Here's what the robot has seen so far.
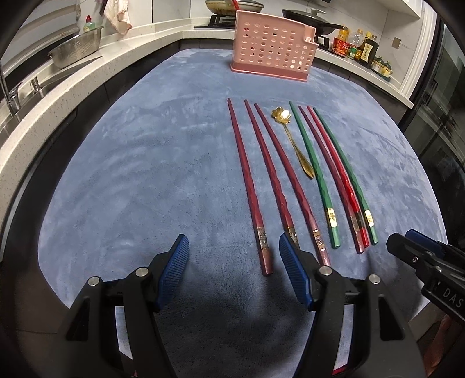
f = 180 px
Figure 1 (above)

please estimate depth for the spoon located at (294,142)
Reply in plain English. It's 21.1 centimeters away.
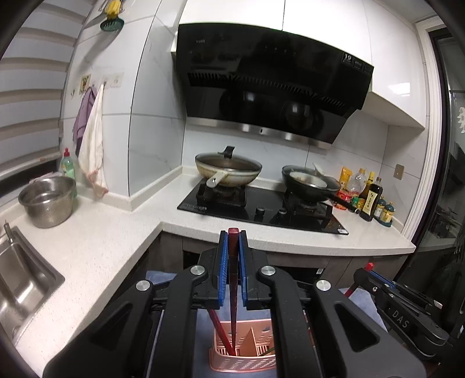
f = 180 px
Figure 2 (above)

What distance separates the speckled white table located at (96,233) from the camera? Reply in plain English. I'd estimate 43.1 centimeters.
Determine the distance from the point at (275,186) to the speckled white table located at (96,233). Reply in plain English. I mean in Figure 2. That's roughly 98.5 centimeters.
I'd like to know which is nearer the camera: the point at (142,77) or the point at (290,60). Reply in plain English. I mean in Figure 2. The point at (142,77) is nearer.
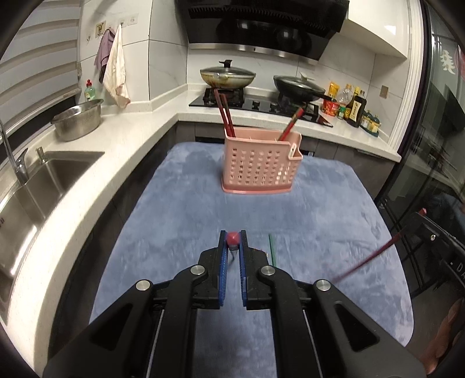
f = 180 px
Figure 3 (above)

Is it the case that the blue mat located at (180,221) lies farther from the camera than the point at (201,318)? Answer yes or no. yes
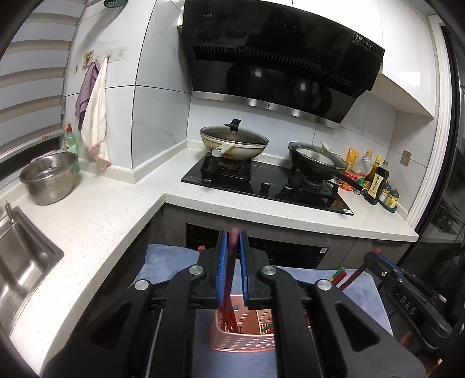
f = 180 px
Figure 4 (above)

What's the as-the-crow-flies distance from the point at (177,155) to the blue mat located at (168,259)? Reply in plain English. approx 66.6 centimeters
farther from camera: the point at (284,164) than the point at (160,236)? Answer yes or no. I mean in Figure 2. yes
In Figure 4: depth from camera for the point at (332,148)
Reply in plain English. Somewhere near 102.1 centimeters.
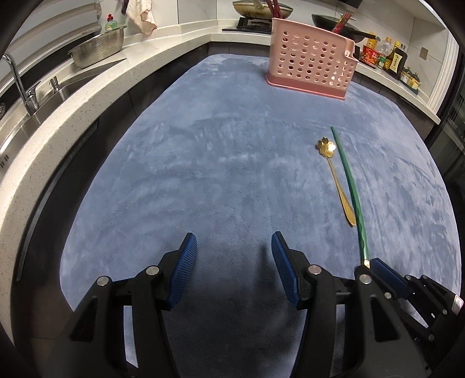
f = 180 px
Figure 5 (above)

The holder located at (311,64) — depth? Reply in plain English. The depth is 25.7 centimeters.
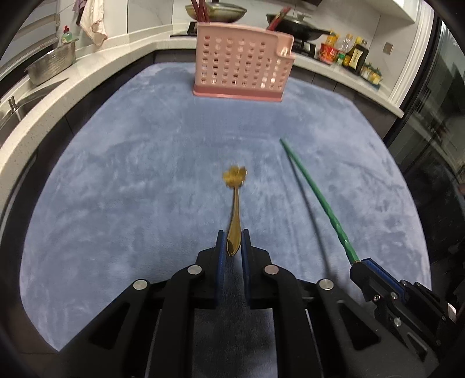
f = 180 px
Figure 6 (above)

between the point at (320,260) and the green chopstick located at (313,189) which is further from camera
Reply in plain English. the green chopstick located at (313,189)
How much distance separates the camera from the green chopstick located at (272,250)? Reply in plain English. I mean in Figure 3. Roughly 32.8 centimeters.
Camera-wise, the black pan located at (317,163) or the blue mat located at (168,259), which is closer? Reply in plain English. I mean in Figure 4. That's the blue mat.
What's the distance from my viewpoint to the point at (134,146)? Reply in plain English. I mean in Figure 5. 21.2 centimeters from the camera.
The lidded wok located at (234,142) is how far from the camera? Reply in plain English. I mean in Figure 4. 69.3 centimeters from the camera.
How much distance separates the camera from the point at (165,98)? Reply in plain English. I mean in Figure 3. Close to 82.7 centimeters.
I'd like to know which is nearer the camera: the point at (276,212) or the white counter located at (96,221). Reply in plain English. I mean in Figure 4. The white counter located at (96,221) is closer to the camera.
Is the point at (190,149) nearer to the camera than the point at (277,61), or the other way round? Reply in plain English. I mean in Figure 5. The point at (190,149) is the nearer one.
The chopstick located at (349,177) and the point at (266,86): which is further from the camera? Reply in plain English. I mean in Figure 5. Farther: the point at (266,86)
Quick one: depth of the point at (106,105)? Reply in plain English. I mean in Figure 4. It's about 47.8 centimeters away.
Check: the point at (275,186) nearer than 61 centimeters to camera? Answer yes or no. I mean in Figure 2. no
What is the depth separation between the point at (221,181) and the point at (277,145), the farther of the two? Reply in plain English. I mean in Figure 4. Estimated 33.1 centimeters.
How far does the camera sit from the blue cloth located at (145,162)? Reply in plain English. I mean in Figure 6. The camera is 20.1 centimeters from the blue cloth located at (145,162).
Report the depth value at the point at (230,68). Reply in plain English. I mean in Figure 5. Roughly 36.2 centimeters from the viewpoint.
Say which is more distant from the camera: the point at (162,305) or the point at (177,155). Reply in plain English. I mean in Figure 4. The point at (177,155), I'd say.
